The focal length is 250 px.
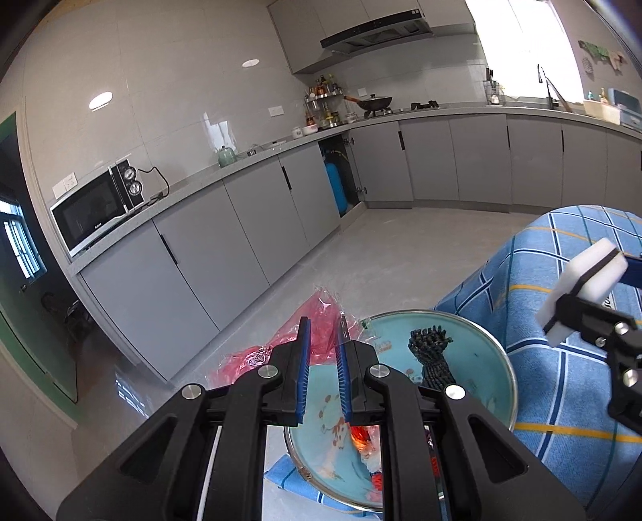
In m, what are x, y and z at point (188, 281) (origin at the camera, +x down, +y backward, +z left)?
(0.083, -1.001, 0.600)

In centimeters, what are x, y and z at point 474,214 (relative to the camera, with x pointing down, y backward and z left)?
(-36.5, -157.0, -114.1)

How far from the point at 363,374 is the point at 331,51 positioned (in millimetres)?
2449

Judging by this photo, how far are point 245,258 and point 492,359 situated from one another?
1.199 m

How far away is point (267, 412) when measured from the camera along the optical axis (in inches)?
2.45

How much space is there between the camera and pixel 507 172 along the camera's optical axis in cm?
127.1

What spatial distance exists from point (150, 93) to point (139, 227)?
42.57 inches

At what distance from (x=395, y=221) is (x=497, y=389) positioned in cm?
176.6

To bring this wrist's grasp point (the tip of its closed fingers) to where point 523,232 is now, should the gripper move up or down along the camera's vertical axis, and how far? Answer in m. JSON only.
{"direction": "up", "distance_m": 0.085}

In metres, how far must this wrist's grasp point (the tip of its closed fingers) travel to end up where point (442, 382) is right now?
0.210

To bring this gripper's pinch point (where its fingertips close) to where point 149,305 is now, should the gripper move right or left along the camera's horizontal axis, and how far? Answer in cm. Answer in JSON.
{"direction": "left", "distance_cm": 72.8}

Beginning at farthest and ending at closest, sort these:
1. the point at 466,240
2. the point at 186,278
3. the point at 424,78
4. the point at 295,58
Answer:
the point at 295,58
the point at 424,78
the point at 466,240
the point at 186,278

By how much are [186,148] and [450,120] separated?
179.7cm

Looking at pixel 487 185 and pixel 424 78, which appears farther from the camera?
pixel 424 78

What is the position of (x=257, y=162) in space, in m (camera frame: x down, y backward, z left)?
(-0.533, -1.206, 0.344)

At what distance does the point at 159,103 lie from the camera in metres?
1.117

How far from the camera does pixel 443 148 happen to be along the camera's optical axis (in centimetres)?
147.5

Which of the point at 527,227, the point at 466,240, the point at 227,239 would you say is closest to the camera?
the point at 527,227

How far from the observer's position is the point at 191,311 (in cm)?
102.5

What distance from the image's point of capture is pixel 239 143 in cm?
168.1

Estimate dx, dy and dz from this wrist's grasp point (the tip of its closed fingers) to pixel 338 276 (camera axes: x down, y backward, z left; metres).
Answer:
(0.043, -1.315, -0.095)

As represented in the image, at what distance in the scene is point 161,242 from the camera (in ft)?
2.866

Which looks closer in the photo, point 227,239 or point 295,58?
point 227,239

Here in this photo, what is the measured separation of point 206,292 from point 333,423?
0.979 metres

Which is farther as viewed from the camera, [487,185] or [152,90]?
[487,185]

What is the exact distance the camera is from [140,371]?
1.143 meters

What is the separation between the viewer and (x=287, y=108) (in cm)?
198.4
